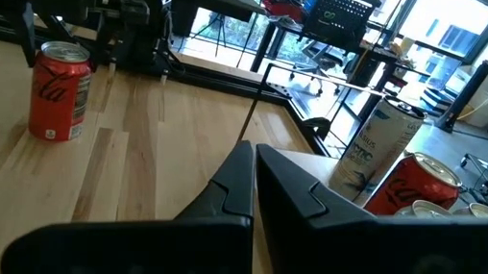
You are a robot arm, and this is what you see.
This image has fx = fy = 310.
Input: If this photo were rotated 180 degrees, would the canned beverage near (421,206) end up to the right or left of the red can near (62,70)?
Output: left
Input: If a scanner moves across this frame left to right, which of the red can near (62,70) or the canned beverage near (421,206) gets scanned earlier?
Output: the red can
